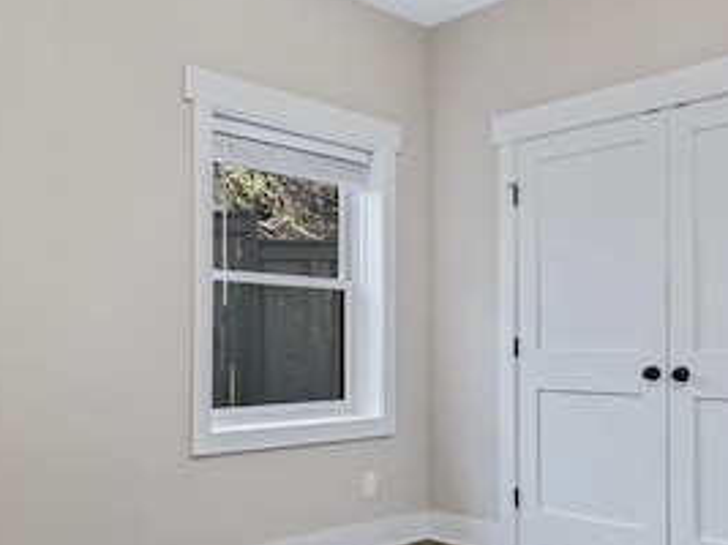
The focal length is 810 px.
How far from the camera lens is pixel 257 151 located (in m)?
3.83

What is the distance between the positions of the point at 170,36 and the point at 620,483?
2.66 m

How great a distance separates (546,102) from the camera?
12.5 ft

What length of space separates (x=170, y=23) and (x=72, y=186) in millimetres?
811

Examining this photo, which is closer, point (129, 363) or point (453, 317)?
point (129, 363)

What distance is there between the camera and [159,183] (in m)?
3.43

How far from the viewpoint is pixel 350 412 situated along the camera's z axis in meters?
4.15

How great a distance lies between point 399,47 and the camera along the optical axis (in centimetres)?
433

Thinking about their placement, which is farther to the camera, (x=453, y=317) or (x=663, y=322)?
(x=453, y=317)

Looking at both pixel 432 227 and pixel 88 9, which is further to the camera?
pixel 432 227

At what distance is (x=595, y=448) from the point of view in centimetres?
350

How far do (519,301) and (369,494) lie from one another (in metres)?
1.21

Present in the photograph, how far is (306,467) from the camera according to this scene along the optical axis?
3.78 m

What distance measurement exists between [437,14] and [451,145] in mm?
669

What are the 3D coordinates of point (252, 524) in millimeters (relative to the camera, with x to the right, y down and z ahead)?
(-473, 1109, 3576)

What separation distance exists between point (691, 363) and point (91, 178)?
2.45 meters

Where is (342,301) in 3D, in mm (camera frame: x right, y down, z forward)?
(-91, 154, 4183)

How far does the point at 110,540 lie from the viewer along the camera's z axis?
3.18m

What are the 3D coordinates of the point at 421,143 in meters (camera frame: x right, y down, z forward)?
(0.32, -0.68, 4.36)

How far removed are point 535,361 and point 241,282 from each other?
141 cm

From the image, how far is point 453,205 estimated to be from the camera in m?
4.24
